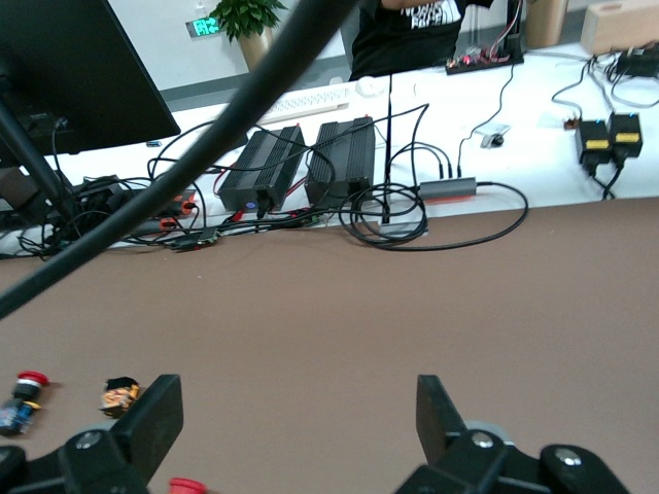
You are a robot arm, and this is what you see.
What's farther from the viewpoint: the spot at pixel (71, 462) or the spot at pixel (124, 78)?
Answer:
spot at pixel (124, 78)
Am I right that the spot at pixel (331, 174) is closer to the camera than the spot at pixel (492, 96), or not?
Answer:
yes
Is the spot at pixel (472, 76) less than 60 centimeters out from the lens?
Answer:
no
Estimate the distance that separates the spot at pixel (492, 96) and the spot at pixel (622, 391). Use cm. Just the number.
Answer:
75.5
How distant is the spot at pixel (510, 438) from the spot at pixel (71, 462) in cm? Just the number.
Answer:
41.0
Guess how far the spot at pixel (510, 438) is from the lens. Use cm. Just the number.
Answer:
39.8
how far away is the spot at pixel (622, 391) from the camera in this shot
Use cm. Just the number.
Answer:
40.7
